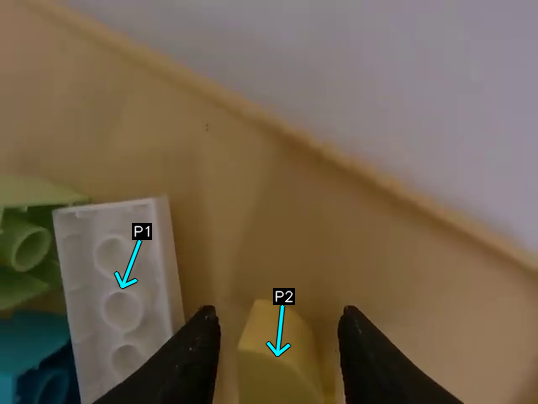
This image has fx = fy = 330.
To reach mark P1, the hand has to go left.
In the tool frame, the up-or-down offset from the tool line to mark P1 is 10 millimeters up.
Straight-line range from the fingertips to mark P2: 20 millimeters.
